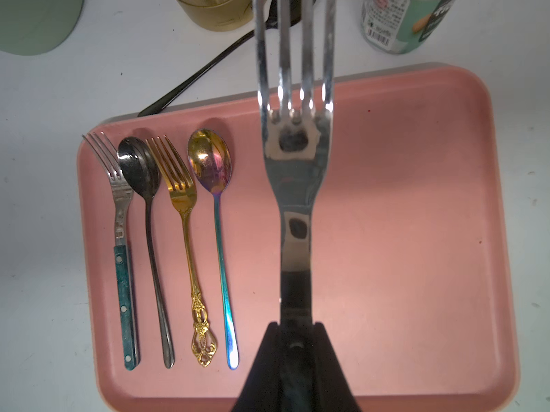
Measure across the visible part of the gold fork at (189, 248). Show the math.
Real size ≈ 20.6 cm
Edges: (165, 136), (212, 355)
Size in pixels = √((212 − 165)² + (355 − 136)²) = 224 px
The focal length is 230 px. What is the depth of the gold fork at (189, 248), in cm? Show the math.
Depth = focal length × real size ÷ size in pixels = 230 × 20.6 ÷ 224 = 21.2 cm
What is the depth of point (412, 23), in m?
0.169
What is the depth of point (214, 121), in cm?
22.6
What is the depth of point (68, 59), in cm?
24.8
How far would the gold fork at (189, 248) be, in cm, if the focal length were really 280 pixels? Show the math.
Depth = focal length × real size ÷ size in pixels = 280 × 20.6 ÷ 224 = 25.8 cm
